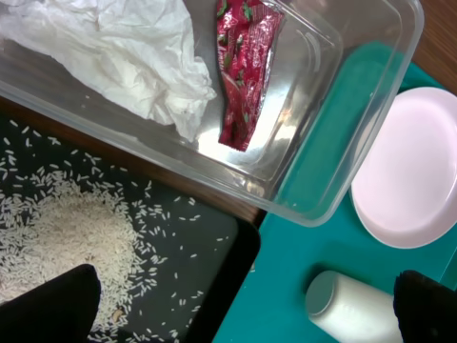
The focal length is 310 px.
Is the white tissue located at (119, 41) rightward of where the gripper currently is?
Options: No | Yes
No
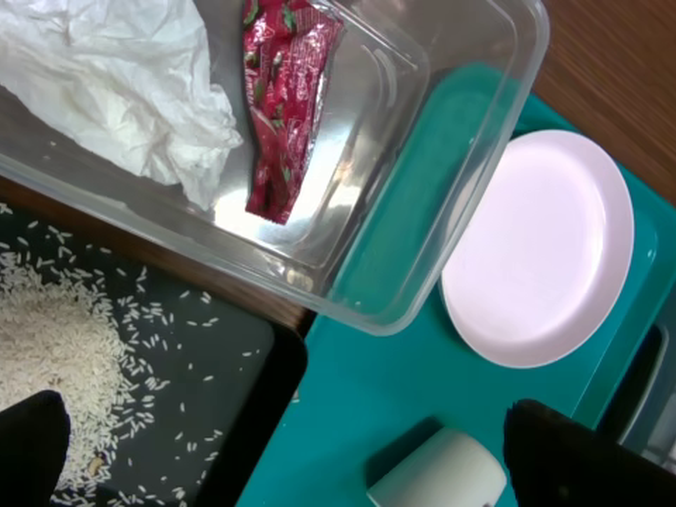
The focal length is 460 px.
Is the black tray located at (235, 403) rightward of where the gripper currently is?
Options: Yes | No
No
